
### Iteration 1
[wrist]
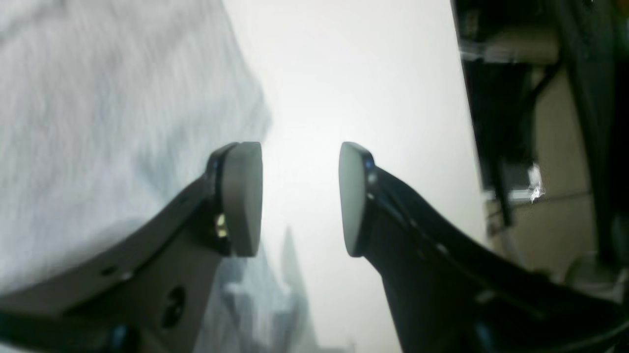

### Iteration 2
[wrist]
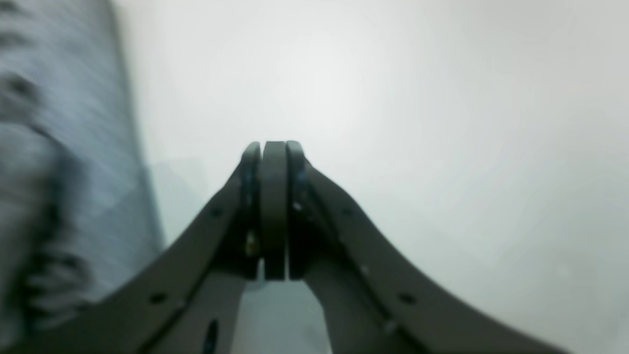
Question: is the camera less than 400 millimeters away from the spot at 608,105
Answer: Yes.

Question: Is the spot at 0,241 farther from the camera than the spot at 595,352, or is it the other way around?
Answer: The spot at 595,352.

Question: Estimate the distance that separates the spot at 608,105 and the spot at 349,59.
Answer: 139 millimeters.

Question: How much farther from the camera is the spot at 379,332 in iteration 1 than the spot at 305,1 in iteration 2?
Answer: 69 millimeters.

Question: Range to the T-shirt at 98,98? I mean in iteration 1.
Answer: 188 millimeters.

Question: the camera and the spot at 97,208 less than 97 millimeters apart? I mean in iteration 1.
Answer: No.

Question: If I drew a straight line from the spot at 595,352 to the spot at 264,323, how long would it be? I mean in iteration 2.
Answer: 195 millimeters.

